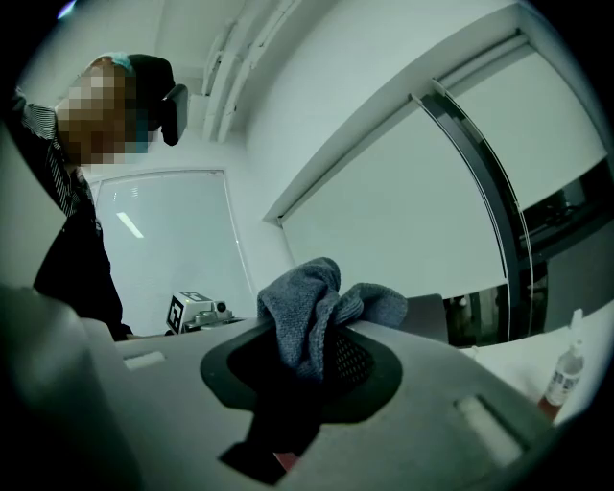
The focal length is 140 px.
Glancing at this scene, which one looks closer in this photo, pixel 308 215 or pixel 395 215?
pixel 395 215

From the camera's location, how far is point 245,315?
902 mm

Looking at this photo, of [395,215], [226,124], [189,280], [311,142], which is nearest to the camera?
[395,215]

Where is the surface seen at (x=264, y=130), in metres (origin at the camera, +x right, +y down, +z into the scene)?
(-0.352, -0.925, 1.003)

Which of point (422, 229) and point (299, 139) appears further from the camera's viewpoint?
point (299, 139)

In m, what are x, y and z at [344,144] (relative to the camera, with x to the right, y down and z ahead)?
(0.189, -0.489, 0.630)

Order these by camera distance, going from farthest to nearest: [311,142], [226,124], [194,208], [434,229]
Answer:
[226,124], [194,208], [311,142], [434,229]

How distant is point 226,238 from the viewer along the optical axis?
1009mm

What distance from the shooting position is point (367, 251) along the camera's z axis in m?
0.693

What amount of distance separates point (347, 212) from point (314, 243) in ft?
1.081

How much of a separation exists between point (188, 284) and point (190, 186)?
755 millimetres

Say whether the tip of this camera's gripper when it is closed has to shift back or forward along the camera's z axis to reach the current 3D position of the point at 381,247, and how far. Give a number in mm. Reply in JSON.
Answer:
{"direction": "forward", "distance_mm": 531}

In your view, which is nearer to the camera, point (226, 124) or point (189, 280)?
point (189, 280)

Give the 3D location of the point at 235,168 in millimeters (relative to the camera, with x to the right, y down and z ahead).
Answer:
(-666, -695, 1192)

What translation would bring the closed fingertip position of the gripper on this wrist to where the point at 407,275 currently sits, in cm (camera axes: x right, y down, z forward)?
(45.2, 9.4, 45.6)

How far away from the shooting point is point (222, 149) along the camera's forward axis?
1.171m

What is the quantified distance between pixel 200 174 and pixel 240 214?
0.518 m

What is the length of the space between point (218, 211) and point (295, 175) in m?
0.684

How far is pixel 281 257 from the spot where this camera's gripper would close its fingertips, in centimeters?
107.9

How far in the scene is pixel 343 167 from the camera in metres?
0.705

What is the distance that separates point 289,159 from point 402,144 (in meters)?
0.618

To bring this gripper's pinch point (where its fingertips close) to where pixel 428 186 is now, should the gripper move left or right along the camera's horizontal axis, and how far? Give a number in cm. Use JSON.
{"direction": "right", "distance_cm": 47.5}

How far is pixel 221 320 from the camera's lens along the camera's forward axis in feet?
0.753

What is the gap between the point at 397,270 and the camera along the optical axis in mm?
593

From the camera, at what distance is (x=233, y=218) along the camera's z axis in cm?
106.3

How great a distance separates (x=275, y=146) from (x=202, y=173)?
687 millimetres

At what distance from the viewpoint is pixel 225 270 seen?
36.81 inches
